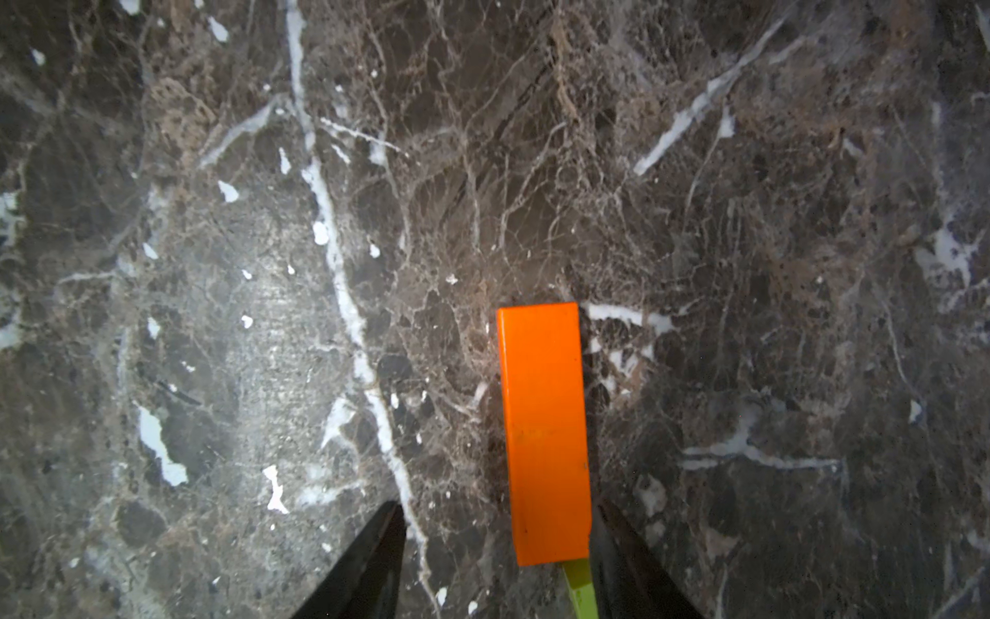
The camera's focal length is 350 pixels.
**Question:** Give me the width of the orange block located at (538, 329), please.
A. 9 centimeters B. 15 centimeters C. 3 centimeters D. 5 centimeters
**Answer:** C

